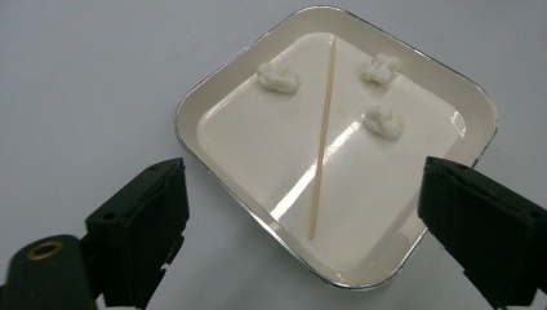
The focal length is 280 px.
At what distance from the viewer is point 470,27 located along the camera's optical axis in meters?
0.218

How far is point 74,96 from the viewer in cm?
19.9

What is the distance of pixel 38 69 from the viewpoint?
0.693ft

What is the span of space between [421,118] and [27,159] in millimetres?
253

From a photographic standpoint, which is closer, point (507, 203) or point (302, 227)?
point (507, 203)

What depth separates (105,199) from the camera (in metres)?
0.164

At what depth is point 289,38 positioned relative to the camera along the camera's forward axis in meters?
0.206

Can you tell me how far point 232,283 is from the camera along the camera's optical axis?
0.465ft

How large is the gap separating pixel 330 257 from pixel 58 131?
191 millimetres

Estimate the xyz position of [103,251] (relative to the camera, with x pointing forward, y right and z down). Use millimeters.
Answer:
(61, -38, 21)

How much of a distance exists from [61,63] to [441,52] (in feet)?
0.947

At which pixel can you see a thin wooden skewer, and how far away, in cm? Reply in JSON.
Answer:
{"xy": [323, 136], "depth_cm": 17.6}

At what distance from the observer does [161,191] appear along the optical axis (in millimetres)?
76

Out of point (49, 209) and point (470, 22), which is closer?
point (49, 209)

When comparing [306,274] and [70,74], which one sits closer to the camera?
[306,274]

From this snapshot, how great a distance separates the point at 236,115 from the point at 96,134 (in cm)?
9.4

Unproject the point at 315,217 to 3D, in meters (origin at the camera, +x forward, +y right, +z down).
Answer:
(0.154, 0.023, 0.034)

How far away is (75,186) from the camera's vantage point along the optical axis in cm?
16.8
